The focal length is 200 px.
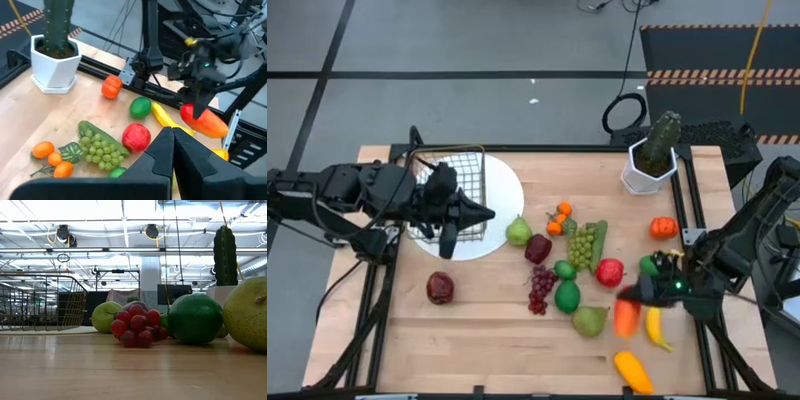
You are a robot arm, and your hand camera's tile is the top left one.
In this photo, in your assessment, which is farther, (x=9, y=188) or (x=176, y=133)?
(x=9, y=188)

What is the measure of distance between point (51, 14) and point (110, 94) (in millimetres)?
278

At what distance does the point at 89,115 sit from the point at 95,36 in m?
2.23

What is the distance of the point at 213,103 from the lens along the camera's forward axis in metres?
0.83

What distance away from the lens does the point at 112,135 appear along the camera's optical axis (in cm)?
59.7

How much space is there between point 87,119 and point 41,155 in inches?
6.64

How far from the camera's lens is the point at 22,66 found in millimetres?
674

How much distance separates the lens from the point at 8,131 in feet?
1.72

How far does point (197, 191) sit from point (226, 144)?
698 mm

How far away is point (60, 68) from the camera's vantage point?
571mm

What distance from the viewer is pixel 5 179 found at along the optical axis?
44.9cm

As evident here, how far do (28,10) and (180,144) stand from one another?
9.887 ft

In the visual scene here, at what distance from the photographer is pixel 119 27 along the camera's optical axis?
298.1 centimetres

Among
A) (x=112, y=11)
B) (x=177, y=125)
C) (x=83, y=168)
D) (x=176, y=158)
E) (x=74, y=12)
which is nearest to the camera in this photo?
(x=176, y=158)

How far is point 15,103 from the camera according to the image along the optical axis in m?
0.59

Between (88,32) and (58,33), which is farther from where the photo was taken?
(88,32)

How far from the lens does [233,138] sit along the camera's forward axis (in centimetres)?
77.0

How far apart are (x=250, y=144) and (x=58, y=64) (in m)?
0.76

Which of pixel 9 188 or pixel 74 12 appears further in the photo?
pixel 74 12

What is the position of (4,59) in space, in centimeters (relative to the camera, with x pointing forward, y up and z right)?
(182.3, 35.5, -110.8)

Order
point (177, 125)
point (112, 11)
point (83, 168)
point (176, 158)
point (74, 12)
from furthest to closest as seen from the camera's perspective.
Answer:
point (112, 11), point (74, 12), point (177, 125), point (83, 168), point (176, 158)

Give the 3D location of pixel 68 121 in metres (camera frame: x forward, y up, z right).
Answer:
(0.593, -0.062, -0.186)

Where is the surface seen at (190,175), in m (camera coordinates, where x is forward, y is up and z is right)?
(0.068, -0.027, 0.020)
